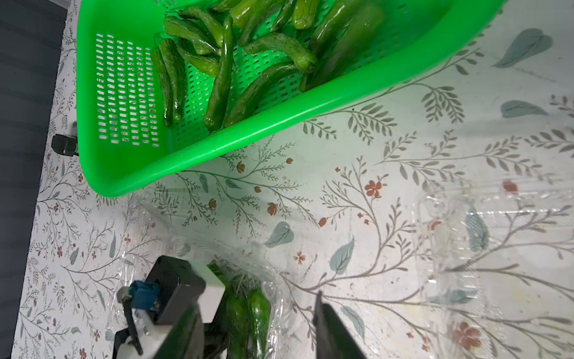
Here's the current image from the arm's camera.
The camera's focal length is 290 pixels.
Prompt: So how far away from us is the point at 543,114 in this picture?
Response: Approximately 201 millimeters

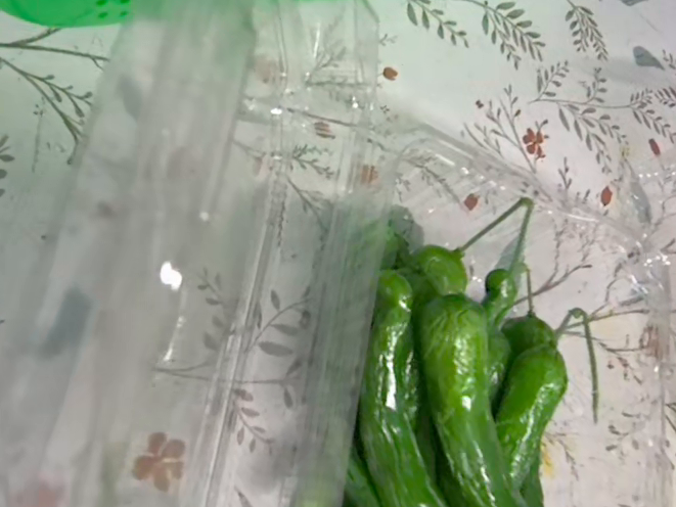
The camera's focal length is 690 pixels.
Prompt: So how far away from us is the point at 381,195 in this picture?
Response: Approximately 274 millimeters

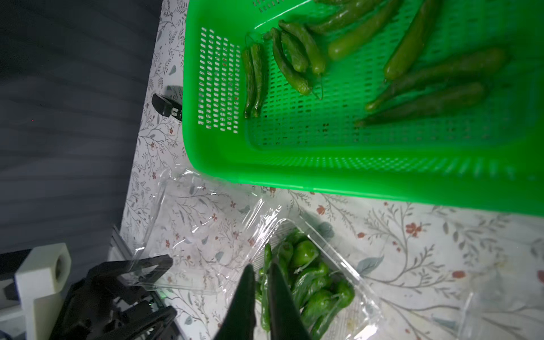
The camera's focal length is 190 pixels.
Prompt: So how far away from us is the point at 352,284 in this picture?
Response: Approximately 230 millimeters

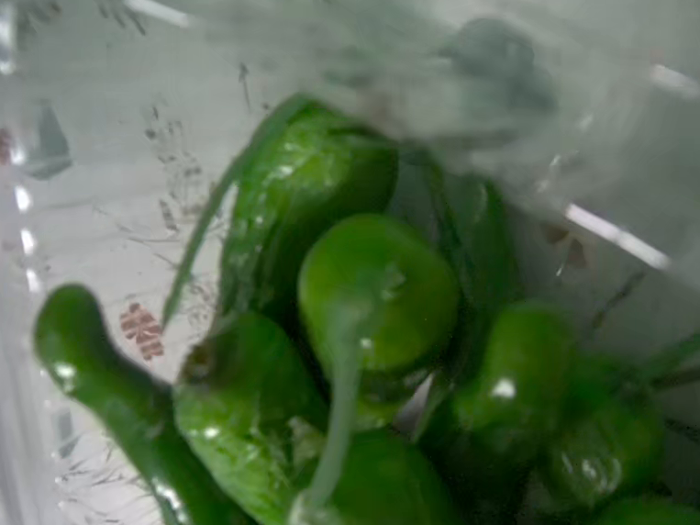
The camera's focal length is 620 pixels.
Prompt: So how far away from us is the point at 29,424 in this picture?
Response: Approximately 261 millimeters

